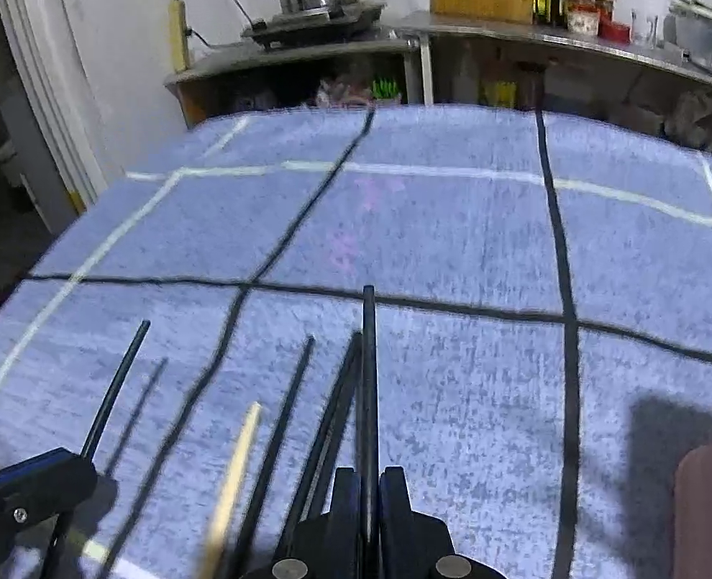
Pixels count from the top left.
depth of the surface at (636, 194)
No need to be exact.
28 cm
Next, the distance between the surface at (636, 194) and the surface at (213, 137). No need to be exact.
42 cm
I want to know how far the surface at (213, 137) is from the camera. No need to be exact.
47 cm
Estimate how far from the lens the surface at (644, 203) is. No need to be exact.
27 cm
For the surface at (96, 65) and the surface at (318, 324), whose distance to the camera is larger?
The surface at (96, 65)
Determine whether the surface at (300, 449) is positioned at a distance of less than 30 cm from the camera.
Yes
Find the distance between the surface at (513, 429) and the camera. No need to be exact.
16 cm
